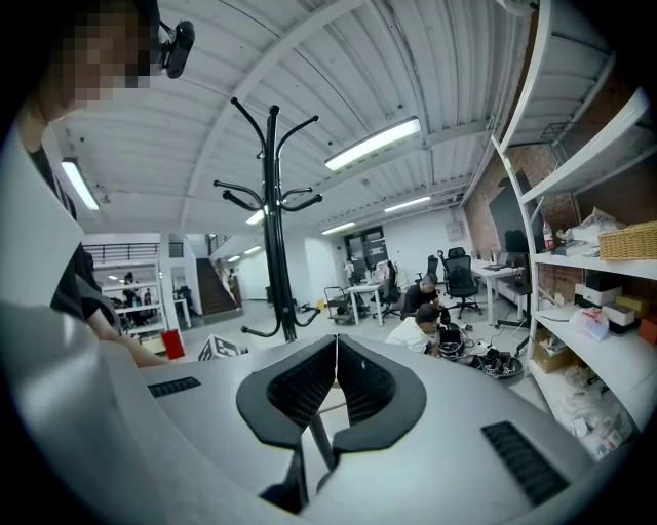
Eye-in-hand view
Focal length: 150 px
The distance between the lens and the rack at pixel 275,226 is 37.9 cm.
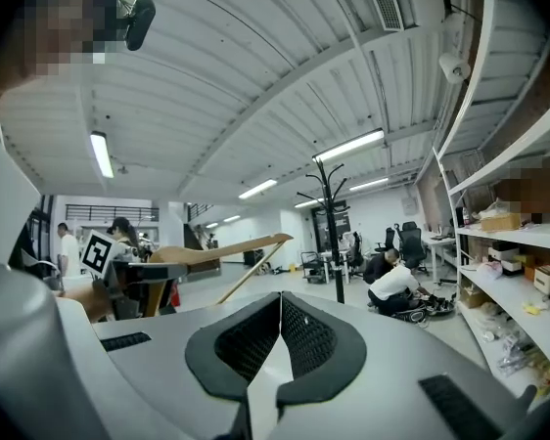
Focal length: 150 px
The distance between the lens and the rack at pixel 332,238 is 91.5 cm.
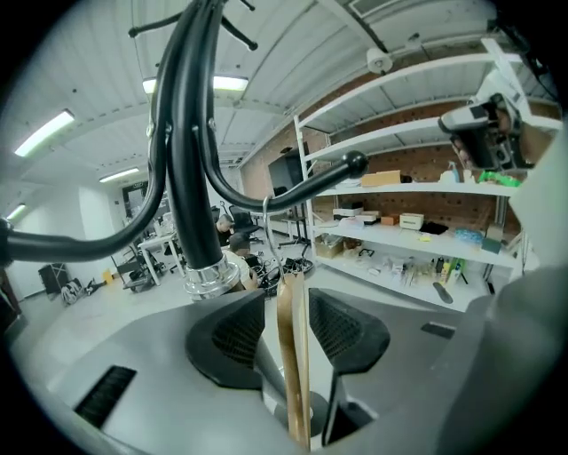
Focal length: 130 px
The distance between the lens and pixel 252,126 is 287.3 cm.
